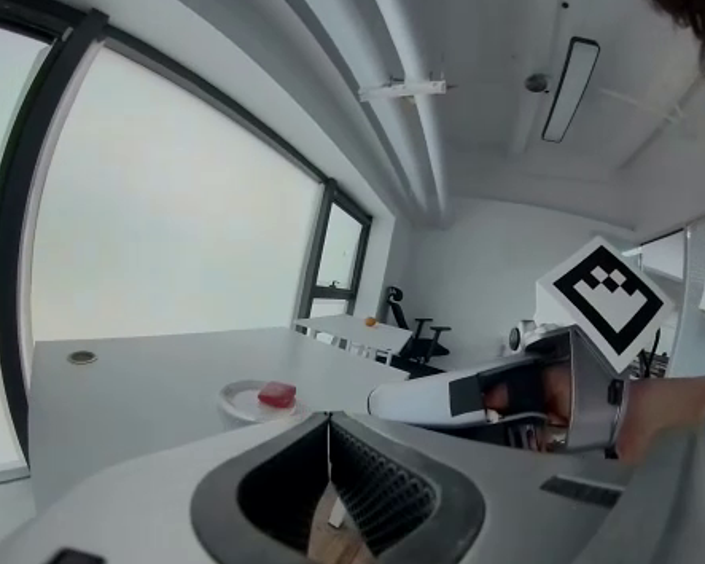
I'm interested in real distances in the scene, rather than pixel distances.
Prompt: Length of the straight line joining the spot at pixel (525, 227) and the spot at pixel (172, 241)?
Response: I get 396 centimeters.

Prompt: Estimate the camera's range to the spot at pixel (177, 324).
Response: Looks like 92 centimeters.

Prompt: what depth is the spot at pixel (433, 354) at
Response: It's about 282 centimeters away.

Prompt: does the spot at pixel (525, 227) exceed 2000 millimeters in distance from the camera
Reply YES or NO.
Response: YES

